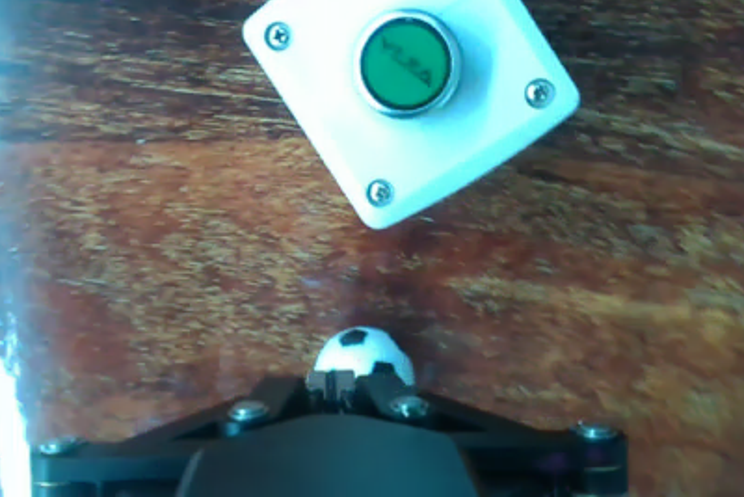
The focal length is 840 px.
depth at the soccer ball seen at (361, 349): 29 centimetres
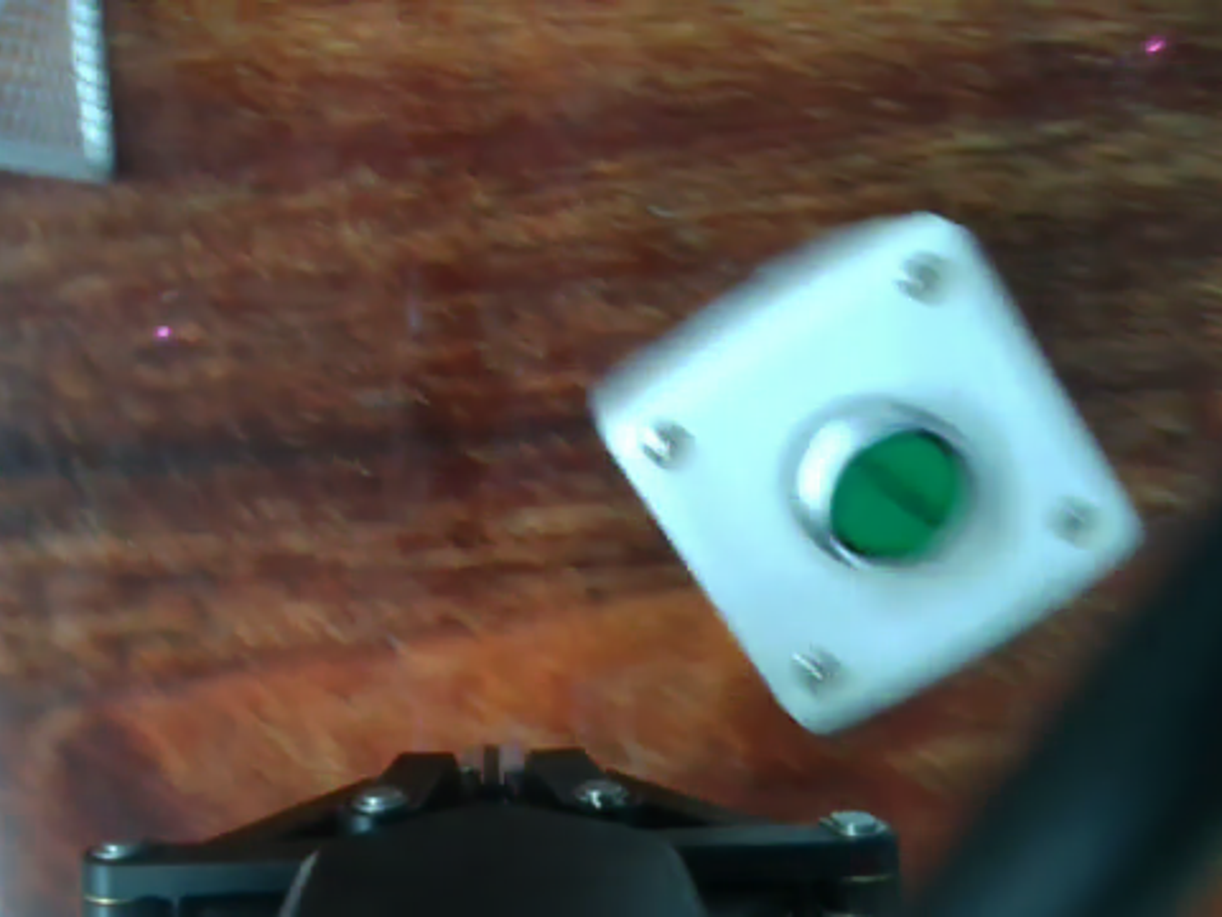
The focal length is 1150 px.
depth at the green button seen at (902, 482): 19 centimetres
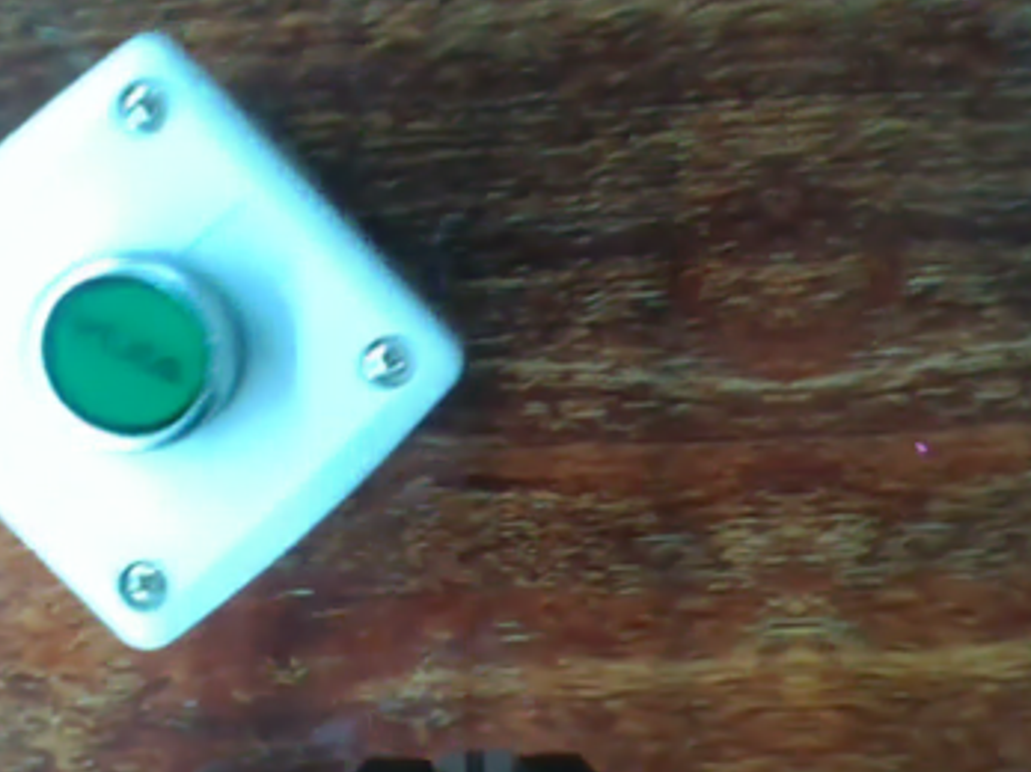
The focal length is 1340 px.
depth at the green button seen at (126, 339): 19 centimetres
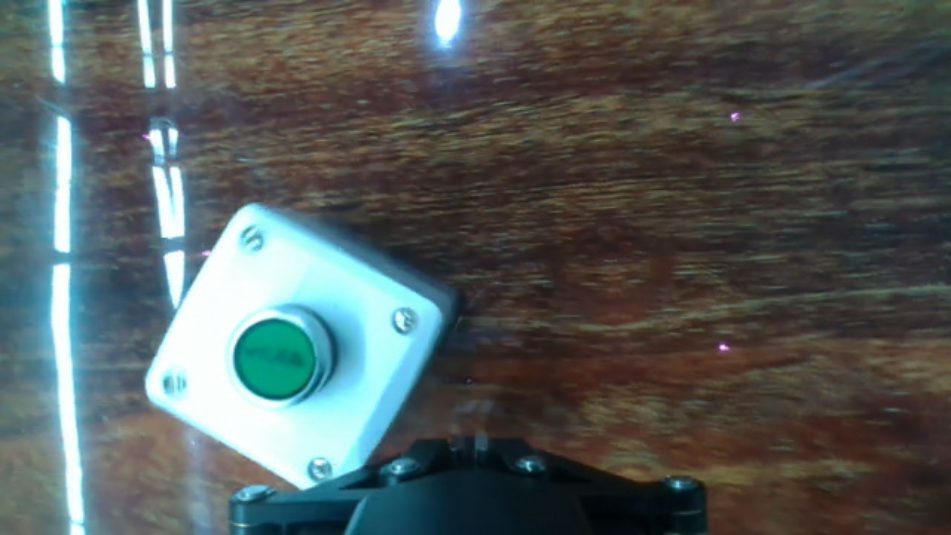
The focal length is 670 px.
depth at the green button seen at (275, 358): 19 centimetres
